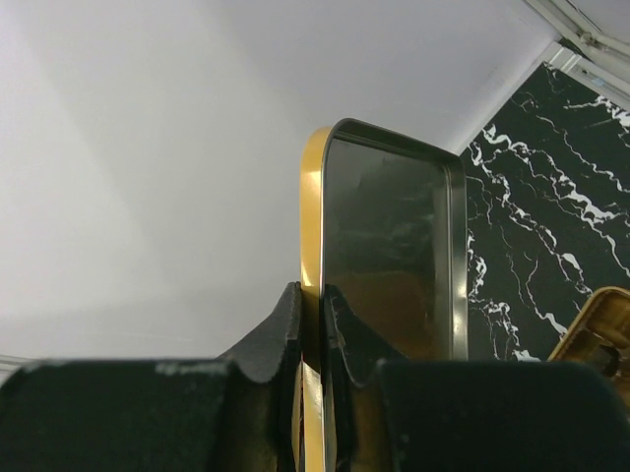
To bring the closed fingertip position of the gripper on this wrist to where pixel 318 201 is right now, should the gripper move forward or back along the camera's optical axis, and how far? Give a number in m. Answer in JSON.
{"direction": "back", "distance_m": 0.023}

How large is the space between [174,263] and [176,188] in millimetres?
190

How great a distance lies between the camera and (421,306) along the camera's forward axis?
0.186 meters

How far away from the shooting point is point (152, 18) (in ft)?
1.633

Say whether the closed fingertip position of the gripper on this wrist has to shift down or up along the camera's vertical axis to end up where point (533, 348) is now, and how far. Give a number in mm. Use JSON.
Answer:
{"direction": "down", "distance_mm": 109}

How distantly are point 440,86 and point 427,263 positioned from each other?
511 mm

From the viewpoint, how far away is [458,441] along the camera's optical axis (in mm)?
30

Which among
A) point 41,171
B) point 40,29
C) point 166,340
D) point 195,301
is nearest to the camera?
point 40,29

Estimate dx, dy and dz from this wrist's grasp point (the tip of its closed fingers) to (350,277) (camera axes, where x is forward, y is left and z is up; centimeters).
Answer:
(1.1, -1.5, 0.4)

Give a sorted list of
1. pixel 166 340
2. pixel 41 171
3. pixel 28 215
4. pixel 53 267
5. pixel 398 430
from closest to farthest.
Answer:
pixel 398 430
pixel 41 171
pixel 28 215
pixel 53 267
pixel 166 340

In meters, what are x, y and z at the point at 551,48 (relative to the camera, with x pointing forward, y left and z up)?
(0.568, -0.347, 0.286)

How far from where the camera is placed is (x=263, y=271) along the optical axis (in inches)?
33.39

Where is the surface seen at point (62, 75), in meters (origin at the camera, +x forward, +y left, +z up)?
(0.531, 0.357, 0.230)

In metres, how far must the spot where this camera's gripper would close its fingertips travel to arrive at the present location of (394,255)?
0.047

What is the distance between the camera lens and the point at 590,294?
1.355 ft

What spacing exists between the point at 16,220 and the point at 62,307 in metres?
0.250

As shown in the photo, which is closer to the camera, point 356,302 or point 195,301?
point 356,302

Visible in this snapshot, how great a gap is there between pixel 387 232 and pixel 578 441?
0.480 feet

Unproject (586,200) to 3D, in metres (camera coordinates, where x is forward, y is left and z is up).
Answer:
(0.448, -0.314, 0.047)

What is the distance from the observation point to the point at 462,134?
0.661 metres

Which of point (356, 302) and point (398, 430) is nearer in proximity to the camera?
point (398, 430)

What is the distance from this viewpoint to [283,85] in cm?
57.8

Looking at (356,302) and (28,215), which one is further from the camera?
(28,215)

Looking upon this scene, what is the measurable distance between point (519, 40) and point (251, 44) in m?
0.398

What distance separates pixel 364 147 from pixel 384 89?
48.4 cm

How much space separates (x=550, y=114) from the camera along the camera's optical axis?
525 mm

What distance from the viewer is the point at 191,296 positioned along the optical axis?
0.877m
